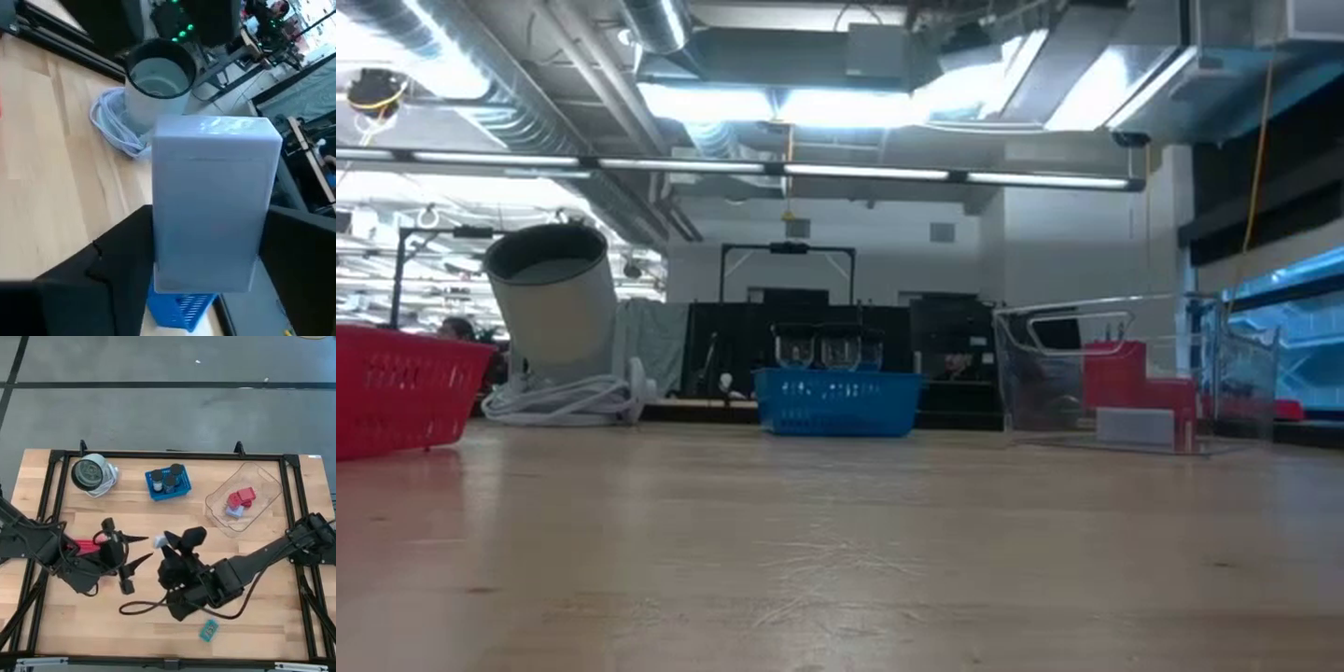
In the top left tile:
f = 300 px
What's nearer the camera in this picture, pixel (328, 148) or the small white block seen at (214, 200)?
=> Should be the small white block seen at (214, 200).
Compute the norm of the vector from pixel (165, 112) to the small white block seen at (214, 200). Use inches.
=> approx 16in
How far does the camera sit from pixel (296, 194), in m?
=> 2.90m or so.
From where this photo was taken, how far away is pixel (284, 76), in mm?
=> About 3716mm from the camera.
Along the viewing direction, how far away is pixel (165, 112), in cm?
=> About 47cm.
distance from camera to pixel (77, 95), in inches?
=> Around 21in.
